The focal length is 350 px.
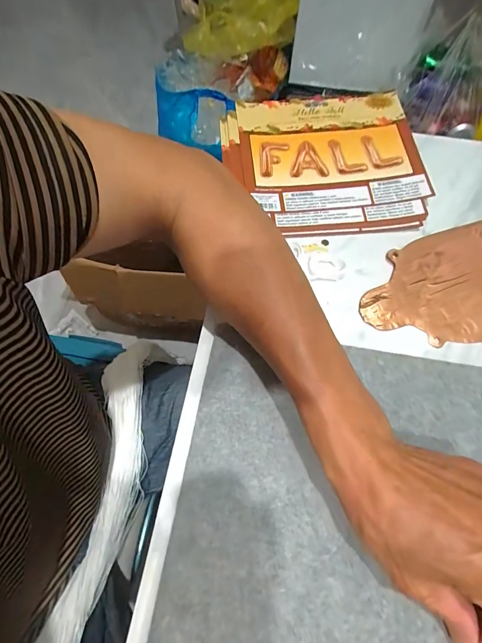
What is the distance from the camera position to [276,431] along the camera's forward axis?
279mm

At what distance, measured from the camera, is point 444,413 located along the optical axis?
0.922 ft

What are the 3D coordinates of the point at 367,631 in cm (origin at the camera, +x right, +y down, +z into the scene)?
(8.4, 20.6, 23.2)

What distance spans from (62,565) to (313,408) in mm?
370

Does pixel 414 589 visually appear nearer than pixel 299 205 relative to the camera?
Yes

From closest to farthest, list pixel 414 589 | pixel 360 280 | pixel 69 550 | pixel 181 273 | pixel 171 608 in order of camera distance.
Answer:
pixel 414 589, pixel 171 608, pixel 360 280, pixel 69 550, pixel 181 273

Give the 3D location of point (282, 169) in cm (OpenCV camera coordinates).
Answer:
(4.5, -16.4, 37.7)

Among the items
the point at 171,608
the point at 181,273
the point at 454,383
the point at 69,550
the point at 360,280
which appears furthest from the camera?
the point at 181,273

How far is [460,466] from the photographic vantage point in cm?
21.7

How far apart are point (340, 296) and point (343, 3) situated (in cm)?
78.5

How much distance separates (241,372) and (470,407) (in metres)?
0.188

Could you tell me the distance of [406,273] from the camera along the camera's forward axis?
33.3cm

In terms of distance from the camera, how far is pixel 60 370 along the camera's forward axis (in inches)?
10.30

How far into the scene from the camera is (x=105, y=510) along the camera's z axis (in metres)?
0.426

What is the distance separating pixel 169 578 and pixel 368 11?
41.92 inches

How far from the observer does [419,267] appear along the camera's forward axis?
336 mm

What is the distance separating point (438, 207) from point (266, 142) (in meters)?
0.196

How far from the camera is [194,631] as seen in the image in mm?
234

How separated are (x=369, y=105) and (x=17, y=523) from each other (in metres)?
0.543

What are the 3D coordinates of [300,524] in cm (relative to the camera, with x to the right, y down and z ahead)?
(4.4, 14.8, 25.4)

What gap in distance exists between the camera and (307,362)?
0.226 m

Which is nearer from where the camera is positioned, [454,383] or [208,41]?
[454,383]

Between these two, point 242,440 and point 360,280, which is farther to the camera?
point 360,280
